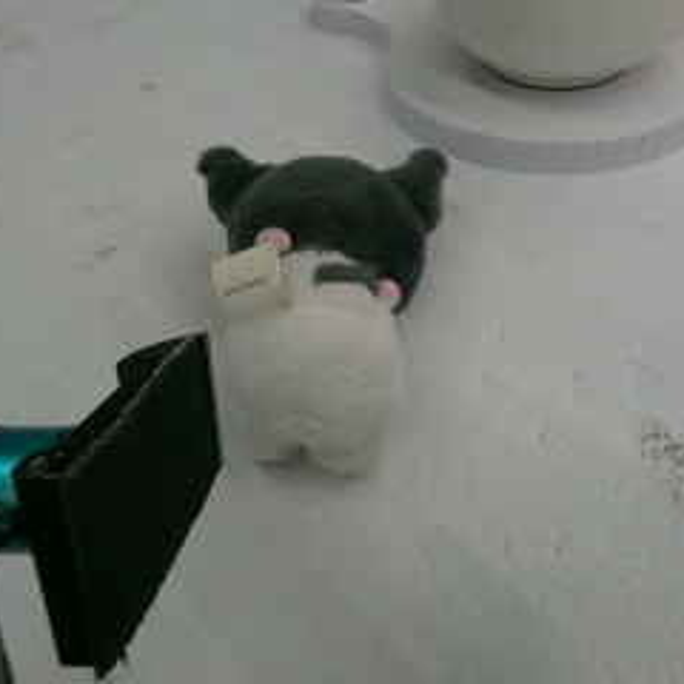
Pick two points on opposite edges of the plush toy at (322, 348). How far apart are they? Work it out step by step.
True span ≈ 9.3 cm
Endpoints: (322, 158), (322, 465)
Span in pixels = 465 - 158 = 307 px
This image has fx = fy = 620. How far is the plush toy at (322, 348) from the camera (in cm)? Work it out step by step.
Depth = focal length · true span / span in pixels = 620 · 9.3 / 307 = 18.8 cm
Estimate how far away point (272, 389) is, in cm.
14.5
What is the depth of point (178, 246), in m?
0.249
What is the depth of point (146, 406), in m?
0.079
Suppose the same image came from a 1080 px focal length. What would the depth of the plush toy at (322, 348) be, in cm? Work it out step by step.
Depth = focal length · true span / span in pixels = 1080 · 9.3 / 307 = 32.7 cm
